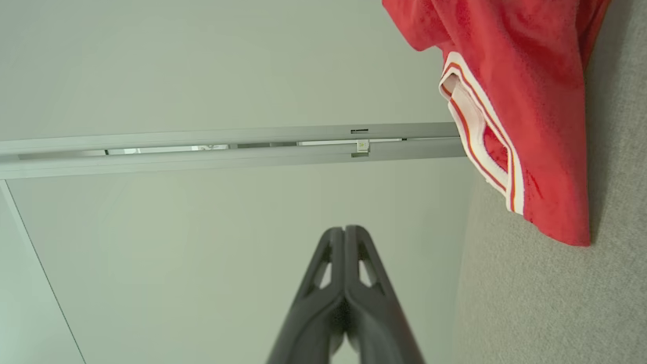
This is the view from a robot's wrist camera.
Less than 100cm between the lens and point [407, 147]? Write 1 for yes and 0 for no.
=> 1
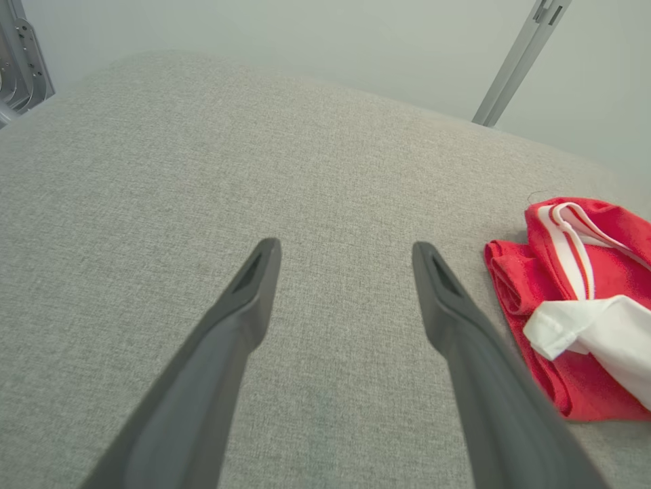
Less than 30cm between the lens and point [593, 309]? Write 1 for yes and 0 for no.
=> 1
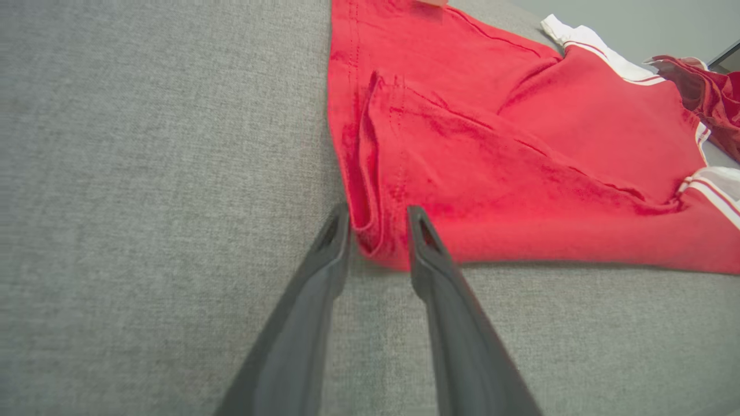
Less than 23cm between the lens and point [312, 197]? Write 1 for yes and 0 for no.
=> 1
